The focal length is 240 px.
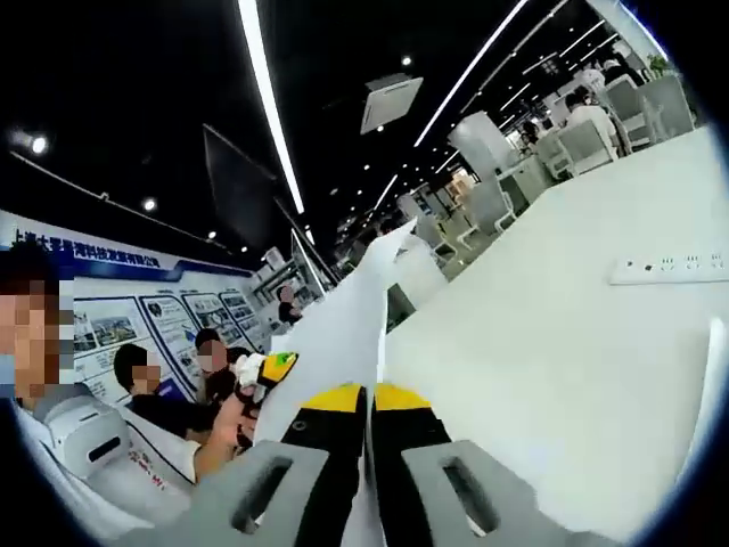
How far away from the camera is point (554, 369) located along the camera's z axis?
0.164 metres

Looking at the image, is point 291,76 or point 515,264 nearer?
point 515,264

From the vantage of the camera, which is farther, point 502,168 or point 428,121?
point 502,168

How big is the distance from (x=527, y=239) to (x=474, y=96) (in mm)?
6236

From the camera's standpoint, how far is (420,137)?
15.479 ft

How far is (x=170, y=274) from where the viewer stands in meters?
2.255

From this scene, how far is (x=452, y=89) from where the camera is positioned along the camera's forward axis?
10.432 ft

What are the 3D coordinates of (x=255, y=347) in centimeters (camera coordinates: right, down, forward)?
(-169.4, 108.1, 333.6)

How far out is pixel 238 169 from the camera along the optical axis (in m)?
0.636

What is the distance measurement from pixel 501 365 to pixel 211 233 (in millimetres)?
4107

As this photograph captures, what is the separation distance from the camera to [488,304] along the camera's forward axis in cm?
38.1

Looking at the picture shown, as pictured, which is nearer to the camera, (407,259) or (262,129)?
(407,259)

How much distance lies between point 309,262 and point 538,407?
2.196 ft

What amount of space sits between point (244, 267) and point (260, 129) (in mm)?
3609

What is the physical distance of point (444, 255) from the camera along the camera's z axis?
2620 mm

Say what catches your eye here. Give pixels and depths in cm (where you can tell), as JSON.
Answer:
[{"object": "blue banner", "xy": [108, 260]}, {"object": "poster panels", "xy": [171, 318], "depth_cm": 184.3}]

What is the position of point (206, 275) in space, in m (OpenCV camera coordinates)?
(-2.568, -0.033, 3.284)

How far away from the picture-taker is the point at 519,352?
8.87 inches
